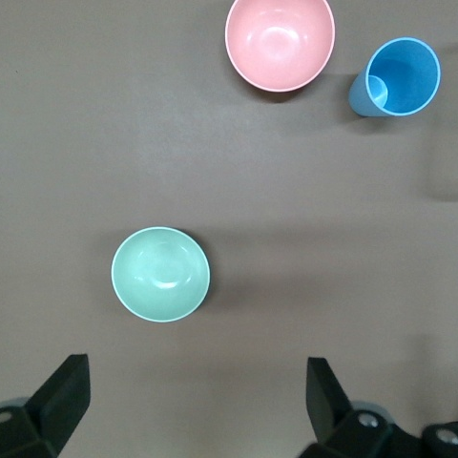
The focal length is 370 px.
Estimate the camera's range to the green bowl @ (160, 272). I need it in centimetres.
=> 55.2
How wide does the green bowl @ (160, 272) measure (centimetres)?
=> 13.5
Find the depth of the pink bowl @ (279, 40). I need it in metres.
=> 0.493
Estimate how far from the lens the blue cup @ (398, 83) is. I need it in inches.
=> 18.8
